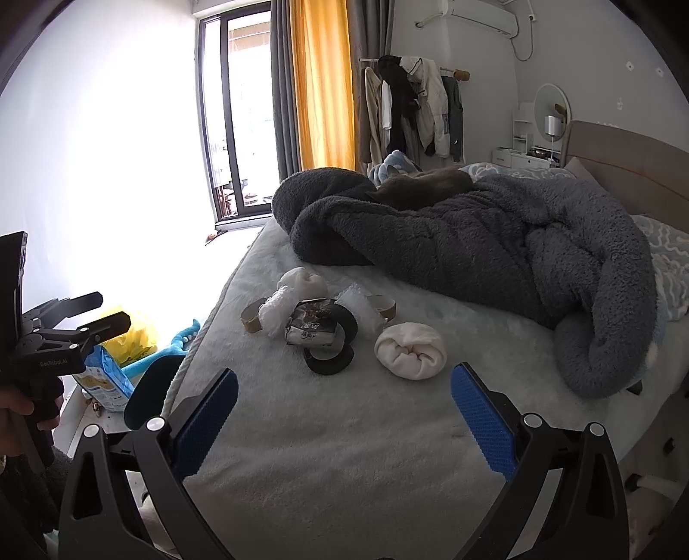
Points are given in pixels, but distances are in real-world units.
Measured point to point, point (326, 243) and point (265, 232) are 303 mm apart.
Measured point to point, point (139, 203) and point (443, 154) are 2206 mm apart.
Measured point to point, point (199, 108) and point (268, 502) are 2689 mm apart.
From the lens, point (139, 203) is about 1141 mm away.
